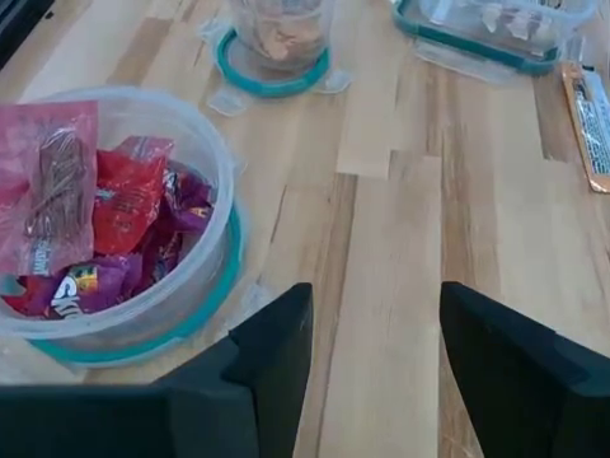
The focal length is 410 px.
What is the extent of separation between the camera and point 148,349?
262 millimetres

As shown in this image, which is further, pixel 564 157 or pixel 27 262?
pixel 564 157

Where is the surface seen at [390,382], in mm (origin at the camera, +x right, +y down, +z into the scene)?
(55, 98, 258)

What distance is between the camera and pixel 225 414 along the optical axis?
48 millimetres

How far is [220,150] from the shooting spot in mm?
251

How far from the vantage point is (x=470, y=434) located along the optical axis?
0.792 feet

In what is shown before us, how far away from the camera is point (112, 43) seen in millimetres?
421

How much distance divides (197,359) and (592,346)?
0.297 meters

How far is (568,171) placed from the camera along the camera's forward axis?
1.107 feet

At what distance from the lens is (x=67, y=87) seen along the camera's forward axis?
392mm

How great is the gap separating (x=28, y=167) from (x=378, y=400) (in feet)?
0.817

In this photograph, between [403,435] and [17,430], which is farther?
[403,435]

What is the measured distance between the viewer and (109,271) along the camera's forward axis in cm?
22.0

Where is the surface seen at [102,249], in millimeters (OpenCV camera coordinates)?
(-108, 11, 231)

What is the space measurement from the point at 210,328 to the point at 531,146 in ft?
1.014

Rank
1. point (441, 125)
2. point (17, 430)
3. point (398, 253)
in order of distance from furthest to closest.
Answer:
point (441, 125) > point (398, 253) > point (17, 430)

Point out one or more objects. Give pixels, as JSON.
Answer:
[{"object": "clear rectangular tub", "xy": [492, 19]}]
